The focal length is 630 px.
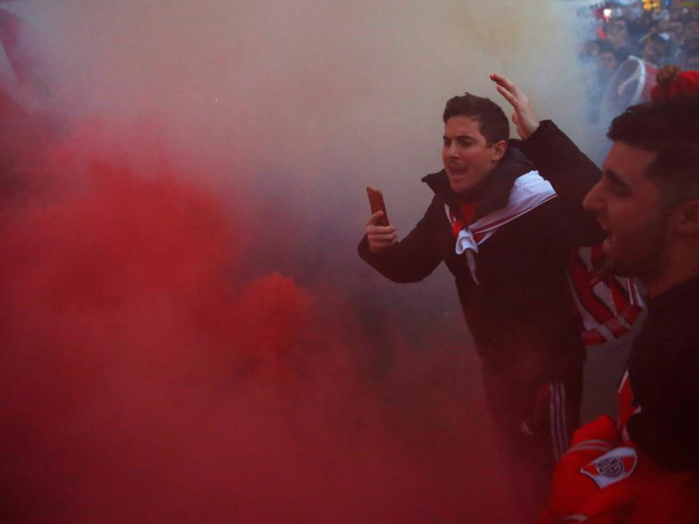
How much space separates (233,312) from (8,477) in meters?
1.05

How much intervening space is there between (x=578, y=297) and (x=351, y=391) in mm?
1299

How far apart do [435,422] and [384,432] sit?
344 mm

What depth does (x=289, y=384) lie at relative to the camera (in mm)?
2922

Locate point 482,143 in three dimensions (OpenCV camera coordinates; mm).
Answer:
(499, -446, 2351)

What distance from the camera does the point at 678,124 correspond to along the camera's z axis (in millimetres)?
1364

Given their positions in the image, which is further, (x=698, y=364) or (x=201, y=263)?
(x=201, y=263)

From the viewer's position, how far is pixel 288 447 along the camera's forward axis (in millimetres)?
2819

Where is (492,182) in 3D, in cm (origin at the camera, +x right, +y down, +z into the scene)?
(53, -30, 232)

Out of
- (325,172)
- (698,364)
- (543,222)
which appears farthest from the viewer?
(325,172)

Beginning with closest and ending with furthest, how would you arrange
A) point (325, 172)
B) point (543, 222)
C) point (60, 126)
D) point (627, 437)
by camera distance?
point (627, 437)
point (543, 222)
point (60, 126)
point (325, 172)

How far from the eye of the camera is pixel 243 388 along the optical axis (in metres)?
2.82

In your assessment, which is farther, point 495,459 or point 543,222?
point 495,459

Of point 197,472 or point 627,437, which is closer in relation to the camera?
point 627,437

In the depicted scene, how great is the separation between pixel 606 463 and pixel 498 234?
112 cm

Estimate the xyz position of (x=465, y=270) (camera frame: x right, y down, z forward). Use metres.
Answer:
(0.44, 0.03, 2.39)

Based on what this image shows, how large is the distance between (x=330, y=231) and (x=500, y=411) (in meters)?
1.39

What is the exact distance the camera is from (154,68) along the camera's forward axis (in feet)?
9.33

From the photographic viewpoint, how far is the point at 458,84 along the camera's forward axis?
11.0 ft

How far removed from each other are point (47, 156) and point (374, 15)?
162 centimetres

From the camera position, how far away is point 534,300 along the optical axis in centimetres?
231

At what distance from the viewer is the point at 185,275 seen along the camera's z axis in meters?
2.82

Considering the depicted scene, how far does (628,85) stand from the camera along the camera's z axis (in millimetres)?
3972
